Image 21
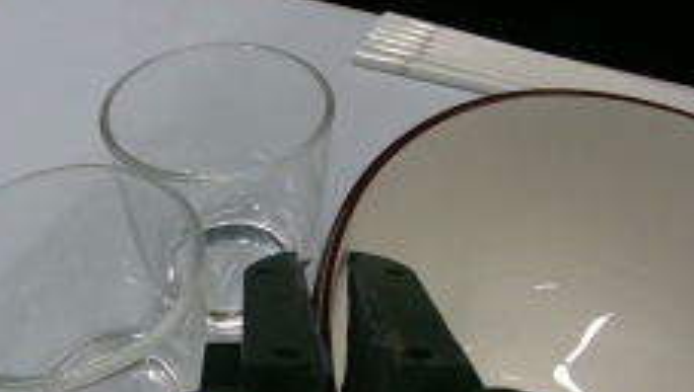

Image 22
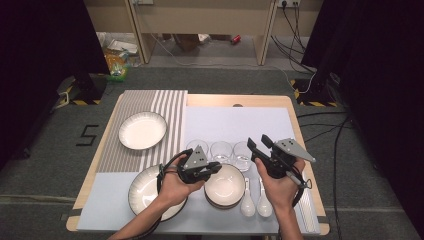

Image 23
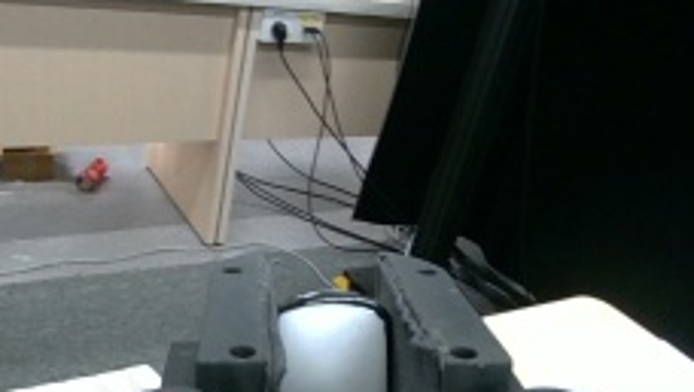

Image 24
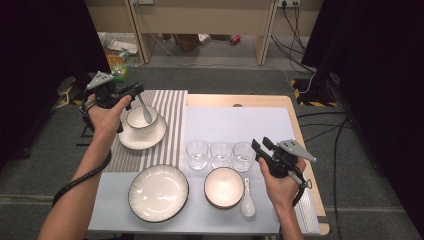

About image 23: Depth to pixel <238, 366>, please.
approx. 2.9 inches
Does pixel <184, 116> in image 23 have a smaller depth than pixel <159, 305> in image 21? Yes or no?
no
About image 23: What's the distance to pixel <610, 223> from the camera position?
approx. 56.6 inches
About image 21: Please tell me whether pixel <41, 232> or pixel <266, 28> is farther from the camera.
pixel <266, 28>
